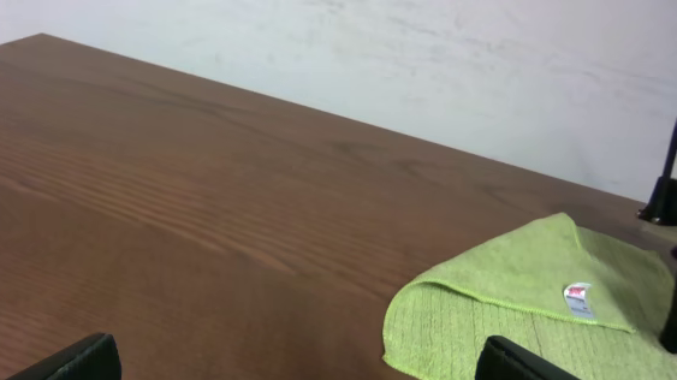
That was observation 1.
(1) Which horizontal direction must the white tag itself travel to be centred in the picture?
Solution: left
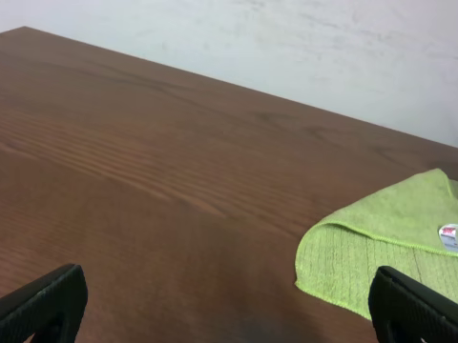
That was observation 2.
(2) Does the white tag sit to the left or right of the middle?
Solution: right
